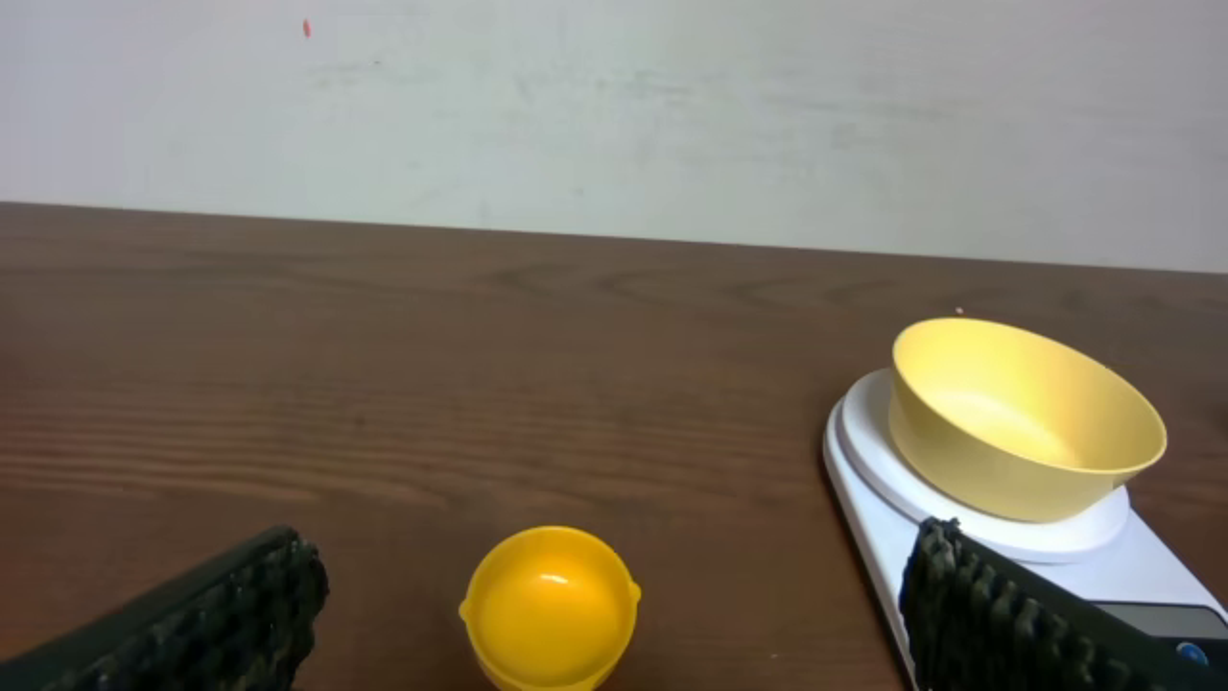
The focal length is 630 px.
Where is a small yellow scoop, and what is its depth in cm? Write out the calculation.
Location: (551, 609)
Opposite edges: (459, 608), (637, 608)
Span in the image = 637 - 459 = 178 px
True span ~ 6.8 cm
Depth = focal length * true span / span in the image = 630 * 6.8 / 178 = 24.1 cm
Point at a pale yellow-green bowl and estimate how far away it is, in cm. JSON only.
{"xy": [1021, 417], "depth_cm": 34.0}
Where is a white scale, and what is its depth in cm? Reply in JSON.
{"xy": [873, 461], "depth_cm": 31.6}
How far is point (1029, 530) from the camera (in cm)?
28.2
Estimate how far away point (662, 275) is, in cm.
55.1
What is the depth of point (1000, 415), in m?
0.344
